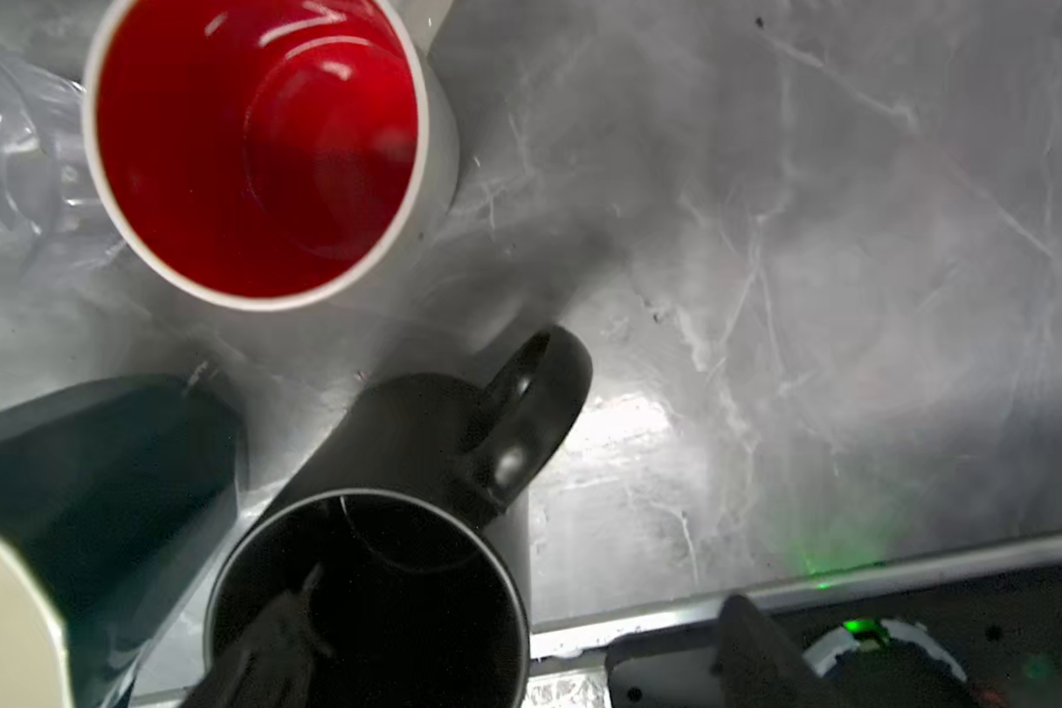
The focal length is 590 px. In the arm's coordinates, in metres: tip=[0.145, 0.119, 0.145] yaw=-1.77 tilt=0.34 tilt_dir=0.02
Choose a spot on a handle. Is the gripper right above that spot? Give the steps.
Handle: pixel (539, 389)
Where the gripper would land: (514, 471)
Gap right in the picture: about 0.006 m
Gap up in the picture: about 0.017 m
Picture right, in the arm's axes = (cos(yaw), sin(yaw)) = (cos(-1.77), sin(-1.77)) = (-0.198, -0.980)
Picture up, in the arm's axes = (-sin(yaw), cos(yaw)) = (0.980, -0.198)
Move = gap right * picture right + gap up * picture up = 0.006 * (-0.198, -0.980) + 0.017 * (0.980, -0.198) = (0.015, -0.009) m
Goal = tip + move = (0.145, 0.119) + (0.015, -0.009) = (0.160, 0.110) m
Distance to move = sqrt(0.015^2 + (-0.009)^2) = 0.017 m
Lined up (within 0.02 m)? 0.017 < 0.02, so yes
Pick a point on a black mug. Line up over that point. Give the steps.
Black mug: pixel (423, 698)
Where the gripper would land: (514, 471)
Gap right in the picture: about -0.028 m
Gap up in the picture: about -0.073 m
Picture right, in the arm's axes = (cos(yaw), sin(yaw)) = (cos(-1.77), sin(-1.77)) = (-0.198, -0.980)
Picture up, in the arm's axes = (-sin(yaw), cos(yaw)) = (0.980, -0.198)
Move = gap right * picture right + gap up * picture up = -0.028 * (-0.198, -0.980) + (-0.073) * (0.980, -0.198) = (-0.066, 0.042) m
Goal = tip + move = (0.145, 0.119) + (-0.066, 0.042) = (0.079, 0.161) m
Distance to move = sqrt((-0.066)^2 + 0.042^2) = 0.078 m
Already lined up (within 0.02 m)? 0.078 >= 0.02, so no
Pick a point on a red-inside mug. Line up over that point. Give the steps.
Red-inside mug: pixel (265, 106)
Where the gripper would land: (514, 471)
Gap right in the picture: about -0.093 m
Gap up in the picture: about 0.096 m
Picture right, in the arm's axes = (cos(yaw), sin(yaw)) = (cos(-1.77), sin(-1.77)) = (-0.198, -0.980)
Picture up, in the arm's axes = (-sin(yaw), cos(yaw)) = (0.980, -0.198)
Move = gap right * picture right + gap up * picture up = -0.093 * (-0.198, -0.980) + 0.096 * (0.980, -0.198) = (0.112, 0.072) m
Goal = tip + move = (0.145, 0.119) + (0.112, 0.072) = (0.257, 0.191) m
Distance to move = sqrt(0.112^2 + 0.072^2) = 0.133 m
Already lined up (within 0.02 m)? 0.133 >= 0.02, so no
